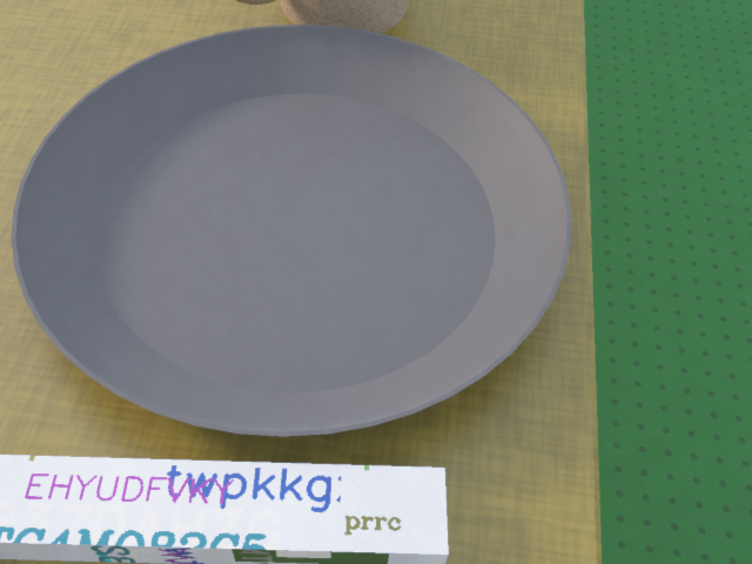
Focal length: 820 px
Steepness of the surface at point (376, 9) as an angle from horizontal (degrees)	84
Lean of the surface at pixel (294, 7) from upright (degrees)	7
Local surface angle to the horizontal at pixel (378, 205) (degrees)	0
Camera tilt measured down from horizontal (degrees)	52
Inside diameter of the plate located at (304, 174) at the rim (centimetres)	18.4
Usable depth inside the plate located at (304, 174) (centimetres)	1.7
